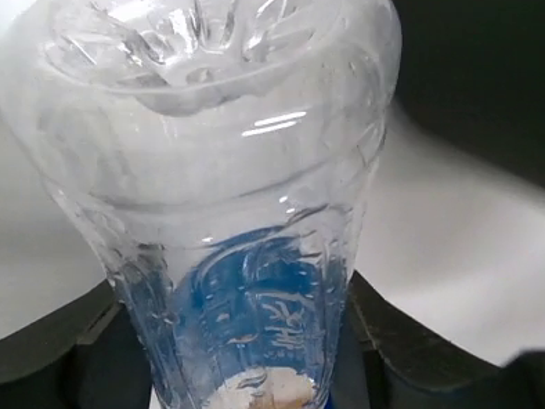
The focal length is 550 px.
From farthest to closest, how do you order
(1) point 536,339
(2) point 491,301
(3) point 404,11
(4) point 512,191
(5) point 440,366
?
(1) point 536,339 → (2) point 491,301 → (4) point 512,191 → (3) point 404,11 → (5) point 440,366

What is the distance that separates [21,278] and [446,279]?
13.14 inches

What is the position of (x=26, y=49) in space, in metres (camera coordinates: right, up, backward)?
(-0.099, 0.063, -0.216)

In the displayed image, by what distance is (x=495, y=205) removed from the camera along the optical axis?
0.463 meters

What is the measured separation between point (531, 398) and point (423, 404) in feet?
0.049

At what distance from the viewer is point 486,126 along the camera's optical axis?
26.0 cm

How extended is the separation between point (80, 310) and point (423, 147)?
0.329m

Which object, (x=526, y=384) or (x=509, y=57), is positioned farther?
(x=509, y=57)

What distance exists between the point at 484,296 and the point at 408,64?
29.0cm

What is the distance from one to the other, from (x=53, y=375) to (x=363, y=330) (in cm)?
4.9

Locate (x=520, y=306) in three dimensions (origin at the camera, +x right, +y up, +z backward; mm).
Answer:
(249, -102, -545)

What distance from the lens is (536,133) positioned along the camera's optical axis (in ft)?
0.773

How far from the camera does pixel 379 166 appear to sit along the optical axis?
0.369 meters

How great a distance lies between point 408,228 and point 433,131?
12.0 cm

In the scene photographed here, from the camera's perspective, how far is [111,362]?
0.313ft

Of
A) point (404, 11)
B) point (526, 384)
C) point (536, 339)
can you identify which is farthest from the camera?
point (536, 339)

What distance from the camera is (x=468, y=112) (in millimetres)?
267

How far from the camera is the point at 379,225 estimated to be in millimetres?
390

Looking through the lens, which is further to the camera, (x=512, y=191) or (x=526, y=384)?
(x=512, y=191)

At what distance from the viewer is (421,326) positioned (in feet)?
0.307

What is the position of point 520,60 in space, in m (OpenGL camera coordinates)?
(0.105, 0.061, -0.231)

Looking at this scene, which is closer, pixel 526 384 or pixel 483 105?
pixel 526 384

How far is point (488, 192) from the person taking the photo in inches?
17.83
